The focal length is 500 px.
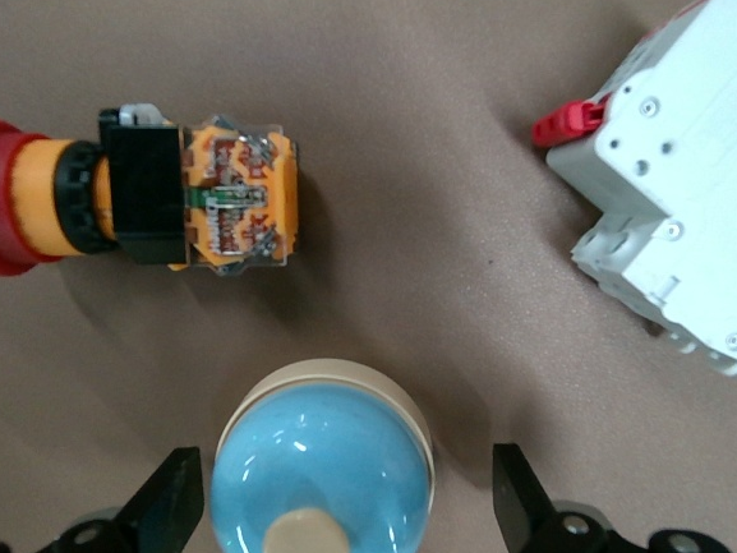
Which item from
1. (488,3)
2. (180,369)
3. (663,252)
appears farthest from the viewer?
(180,369)

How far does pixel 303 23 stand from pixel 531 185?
0.252 ft

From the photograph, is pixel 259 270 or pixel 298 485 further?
pixel 259 270

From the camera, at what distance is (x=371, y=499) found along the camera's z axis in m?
0.116

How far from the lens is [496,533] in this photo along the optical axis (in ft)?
0.502

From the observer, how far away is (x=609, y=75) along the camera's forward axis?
0.131 metres

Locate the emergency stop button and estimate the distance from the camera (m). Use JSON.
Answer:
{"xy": [136, 210], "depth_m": 0.113}

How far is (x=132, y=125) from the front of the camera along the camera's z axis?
4.34 inches

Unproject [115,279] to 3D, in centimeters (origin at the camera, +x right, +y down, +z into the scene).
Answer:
(-7.5, 0.1, 14.7)

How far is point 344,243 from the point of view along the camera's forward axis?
142mm

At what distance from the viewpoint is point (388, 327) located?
5.71 inches

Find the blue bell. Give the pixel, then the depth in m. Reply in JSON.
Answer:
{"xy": [323, 489], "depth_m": 0.115}

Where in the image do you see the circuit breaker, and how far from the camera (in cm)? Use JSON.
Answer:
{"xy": [683, 183], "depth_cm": 10.2}

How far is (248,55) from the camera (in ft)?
0.445

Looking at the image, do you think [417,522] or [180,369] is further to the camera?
[180,369]

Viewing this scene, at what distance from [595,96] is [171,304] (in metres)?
0.130

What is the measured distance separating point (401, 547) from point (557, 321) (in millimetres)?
74

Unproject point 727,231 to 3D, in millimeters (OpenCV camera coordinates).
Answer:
(76, -10, 102)

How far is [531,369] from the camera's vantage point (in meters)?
0.144

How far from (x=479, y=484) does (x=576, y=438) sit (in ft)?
0.107
